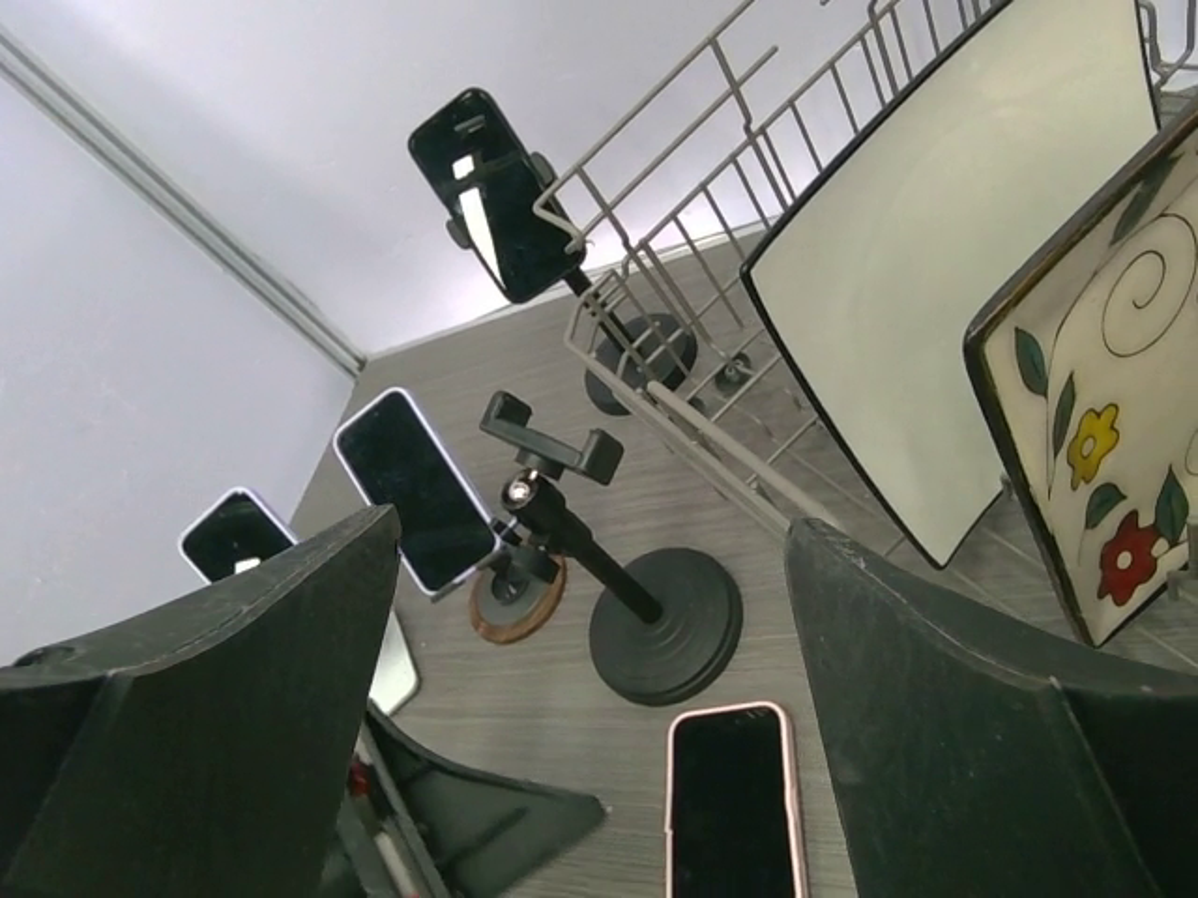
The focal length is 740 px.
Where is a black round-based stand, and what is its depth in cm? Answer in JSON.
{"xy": [663, 663], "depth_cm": 47.0}
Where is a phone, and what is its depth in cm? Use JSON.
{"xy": [734, 842], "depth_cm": 39.1}
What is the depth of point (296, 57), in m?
0.703
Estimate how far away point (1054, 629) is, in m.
0.380
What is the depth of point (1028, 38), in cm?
29.3
